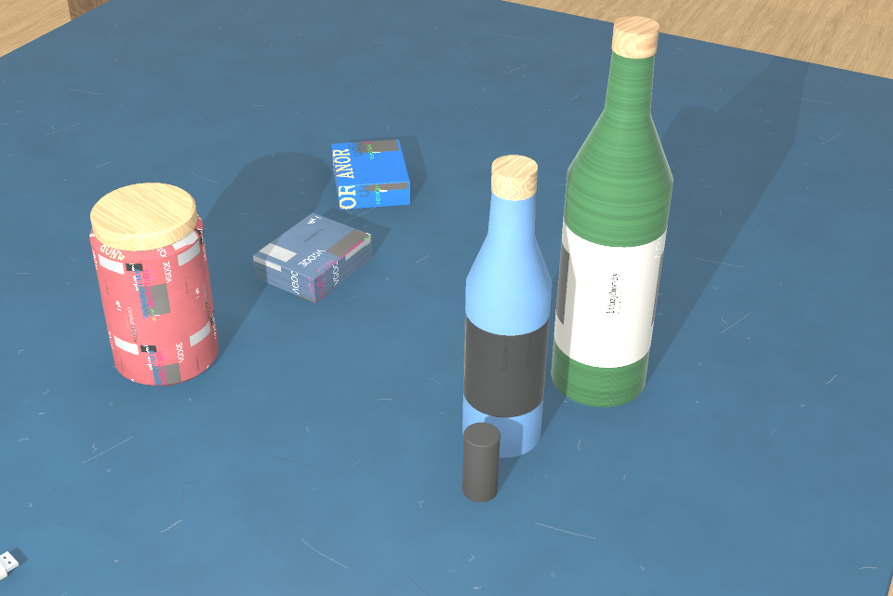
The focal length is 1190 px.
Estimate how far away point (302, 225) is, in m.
1.096
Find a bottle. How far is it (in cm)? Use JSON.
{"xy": [613, 235], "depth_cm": 84.2}
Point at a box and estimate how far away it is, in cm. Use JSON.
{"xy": [313, 257], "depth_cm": 105.4}
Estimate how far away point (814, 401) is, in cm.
94.4
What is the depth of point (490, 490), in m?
0.846
